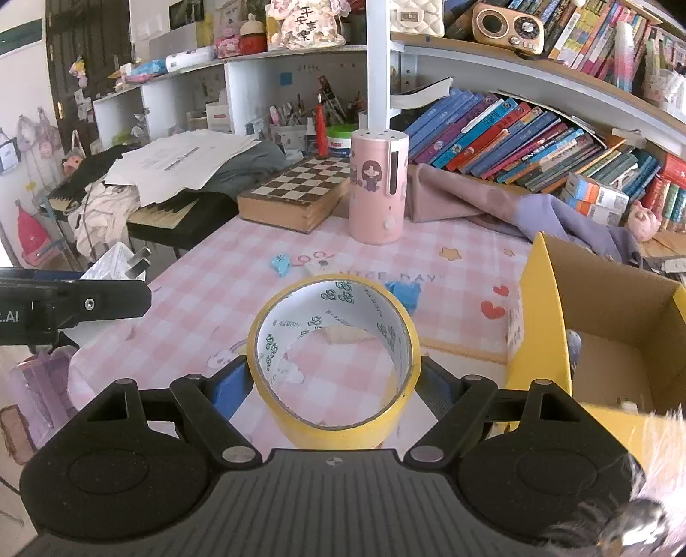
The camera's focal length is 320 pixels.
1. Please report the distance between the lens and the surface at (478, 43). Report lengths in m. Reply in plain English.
Estimated at 0.424m.
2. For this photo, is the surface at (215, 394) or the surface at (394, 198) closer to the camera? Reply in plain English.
Closer: the surface at (215, 394)
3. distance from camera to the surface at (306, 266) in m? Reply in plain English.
Its depth is about 0.438m.
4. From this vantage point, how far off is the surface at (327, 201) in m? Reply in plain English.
Somewhere near 0.536m.
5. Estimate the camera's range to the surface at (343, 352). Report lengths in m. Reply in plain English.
It's about 0.328m away.
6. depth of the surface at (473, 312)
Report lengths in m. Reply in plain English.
I'd estimate 0.368m.
